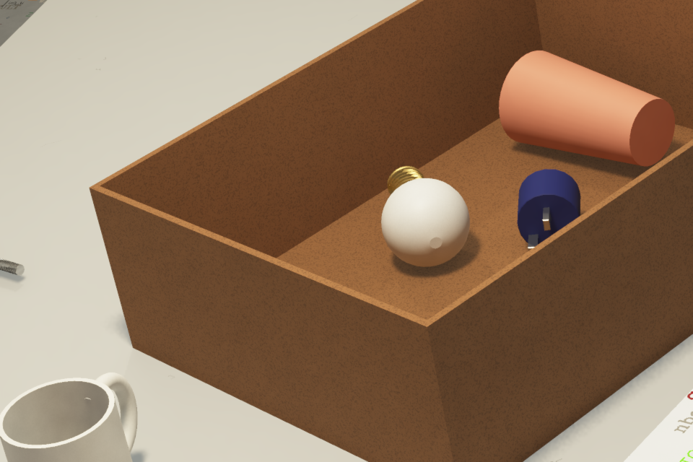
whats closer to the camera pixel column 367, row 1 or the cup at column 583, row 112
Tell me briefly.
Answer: Looks like the cup at column 583, row 112.
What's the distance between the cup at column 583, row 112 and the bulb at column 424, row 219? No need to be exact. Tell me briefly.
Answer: About 15 cm apart.
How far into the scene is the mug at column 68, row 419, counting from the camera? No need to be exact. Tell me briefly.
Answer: Maybe 129 cm.
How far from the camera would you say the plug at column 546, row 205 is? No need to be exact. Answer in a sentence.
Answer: It's about 144 cm away.
